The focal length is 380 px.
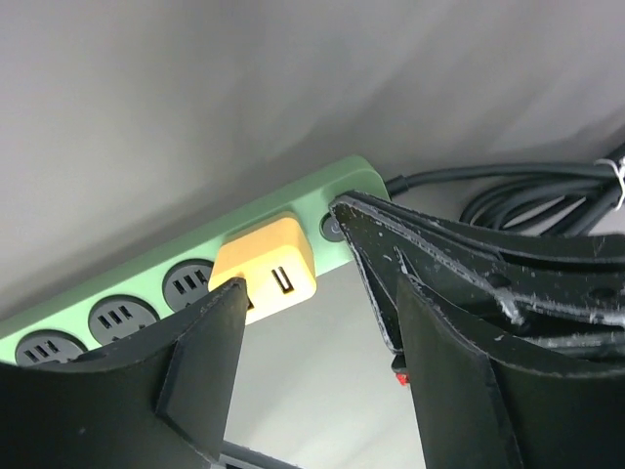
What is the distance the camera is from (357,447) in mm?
344

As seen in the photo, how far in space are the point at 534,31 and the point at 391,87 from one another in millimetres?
82

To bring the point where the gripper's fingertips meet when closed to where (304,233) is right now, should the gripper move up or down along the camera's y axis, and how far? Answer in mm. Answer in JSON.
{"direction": "up", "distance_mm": 20}

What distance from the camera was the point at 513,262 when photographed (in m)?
0.158

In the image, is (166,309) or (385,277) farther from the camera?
(166,309)

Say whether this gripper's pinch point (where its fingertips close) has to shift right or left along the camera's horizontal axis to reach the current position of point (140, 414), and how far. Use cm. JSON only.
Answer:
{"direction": "left", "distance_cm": 3.1}

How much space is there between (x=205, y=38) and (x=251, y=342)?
0.189 m

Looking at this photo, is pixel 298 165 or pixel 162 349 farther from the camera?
pixel 298 165

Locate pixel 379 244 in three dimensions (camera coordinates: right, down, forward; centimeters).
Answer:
(2.9, 0.5, 18.0)

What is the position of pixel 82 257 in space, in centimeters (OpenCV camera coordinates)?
(-13.6, 1.3, 21.8)

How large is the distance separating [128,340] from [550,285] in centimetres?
13.8

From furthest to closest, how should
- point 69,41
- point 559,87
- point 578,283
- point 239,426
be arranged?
1. point 239,426
2. point 559,87
3. point 69,41
4. point 578,283

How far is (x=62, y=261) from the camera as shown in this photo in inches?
8.56

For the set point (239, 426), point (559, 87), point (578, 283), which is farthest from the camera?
point (239, 426)

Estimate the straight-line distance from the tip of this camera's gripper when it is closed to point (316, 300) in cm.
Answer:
11.2

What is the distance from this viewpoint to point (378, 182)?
196 millimetres

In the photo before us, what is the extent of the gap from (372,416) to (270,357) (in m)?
0.118

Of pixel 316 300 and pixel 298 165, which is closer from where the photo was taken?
pixel 298 165

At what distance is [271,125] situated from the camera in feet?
0.663

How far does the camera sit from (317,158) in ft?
0.703

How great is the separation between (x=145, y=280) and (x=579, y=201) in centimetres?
25.3

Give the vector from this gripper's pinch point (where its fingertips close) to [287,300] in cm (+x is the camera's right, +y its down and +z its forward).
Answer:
(-1.3, 0.8, 0.8)

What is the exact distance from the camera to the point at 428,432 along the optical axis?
0.345 ft

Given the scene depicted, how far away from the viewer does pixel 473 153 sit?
0.227m

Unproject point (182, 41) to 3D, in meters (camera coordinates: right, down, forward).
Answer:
(-0.064, -0.091, 0.178)

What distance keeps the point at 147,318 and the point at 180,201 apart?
0.065m

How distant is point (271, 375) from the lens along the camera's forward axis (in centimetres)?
28.4
